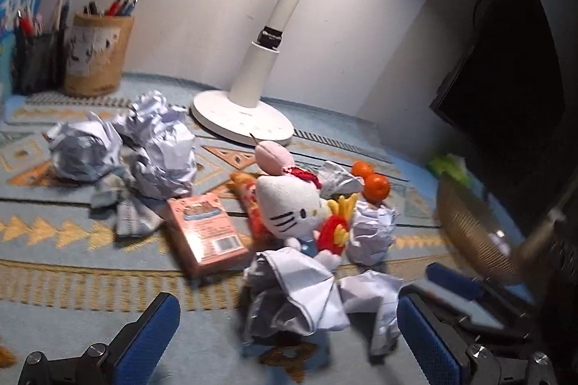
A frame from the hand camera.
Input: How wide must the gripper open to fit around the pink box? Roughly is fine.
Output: 48 mm
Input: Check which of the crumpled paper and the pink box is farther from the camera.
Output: the pink box
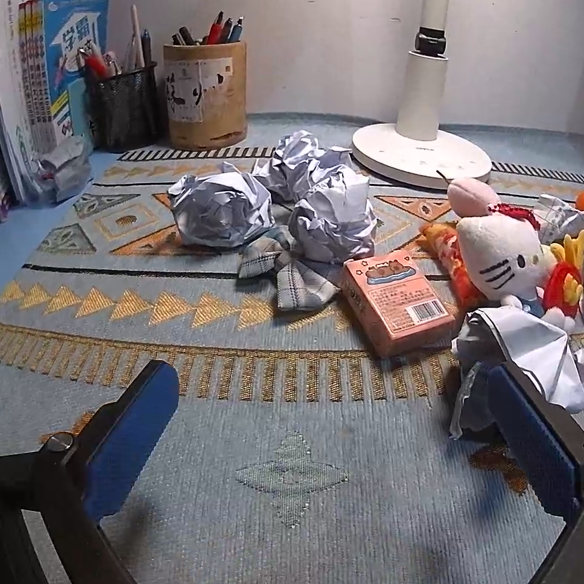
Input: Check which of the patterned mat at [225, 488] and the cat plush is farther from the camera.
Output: the cat plush
